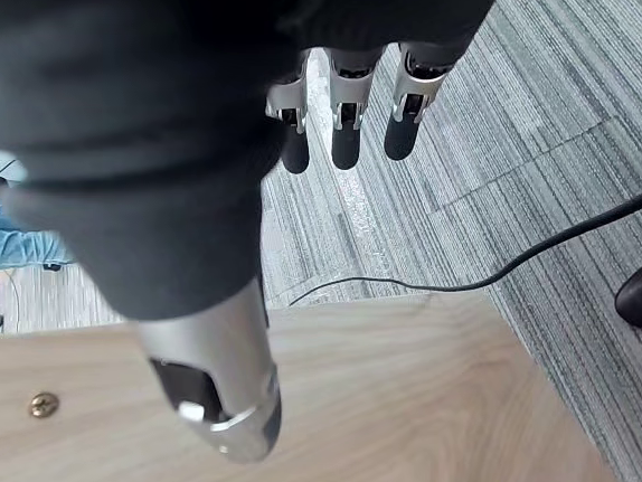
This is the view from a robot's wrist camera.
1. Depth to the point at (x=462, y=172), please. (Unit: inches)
25.4in.
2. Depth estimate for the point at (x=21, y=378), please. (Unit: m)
0.113m from the camera.
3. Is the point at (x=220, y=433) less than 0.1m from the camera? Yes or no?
yes
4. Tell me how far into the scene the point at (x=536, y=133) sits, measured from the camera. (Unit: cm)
Looks like 57.6cm.
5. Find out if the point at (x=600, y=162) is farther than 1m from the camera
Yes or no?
no
